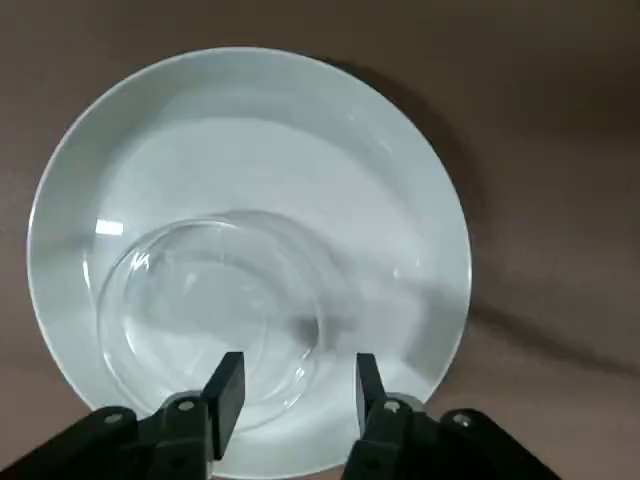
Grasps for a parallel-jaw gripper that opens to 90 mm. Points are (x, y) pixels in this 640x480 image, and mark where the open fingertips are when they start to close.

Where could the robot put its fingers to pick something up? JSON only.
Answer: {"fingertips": [[107, 75], [164, 144]]}

